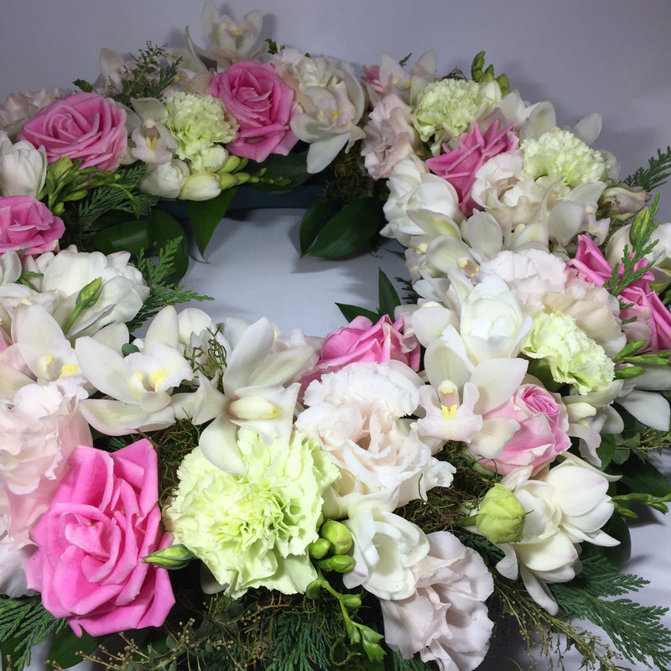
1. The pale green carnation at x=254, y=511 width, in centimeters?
7 centimeters or so.
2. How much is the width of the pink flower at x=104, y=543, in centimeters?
Just about 8 centimeters.
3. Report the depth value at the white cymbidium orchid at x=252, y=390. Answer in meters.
Roughly 0.55 meters from the viewpoint.
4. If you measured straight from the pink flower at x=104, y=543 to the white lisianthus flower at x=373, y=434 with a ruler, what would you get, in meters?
About 0.12 meters.
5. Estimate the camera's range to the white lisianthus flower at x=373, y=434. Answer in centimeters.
It's 54 centimeters away.
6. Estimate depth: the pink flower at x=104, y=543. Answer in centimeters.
About 53 centimeters.
